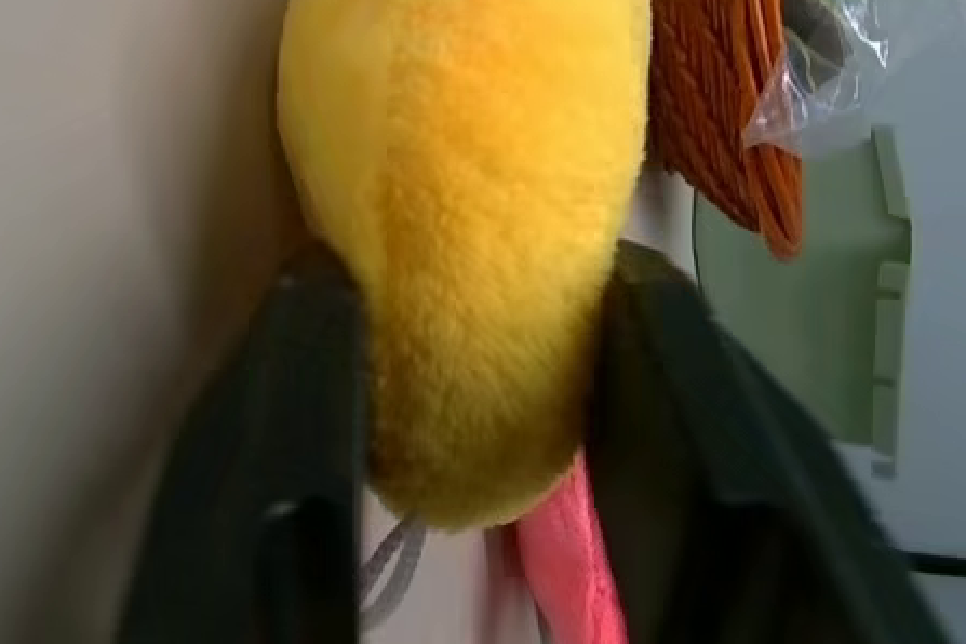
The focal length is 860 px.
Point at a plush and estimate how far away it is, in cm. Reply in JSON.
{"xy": [474, 113], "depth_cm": 7.7}
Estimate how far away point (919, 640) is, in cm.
6.4
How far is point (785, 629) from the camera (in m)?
0.07
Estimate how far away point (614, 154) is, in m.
0.08
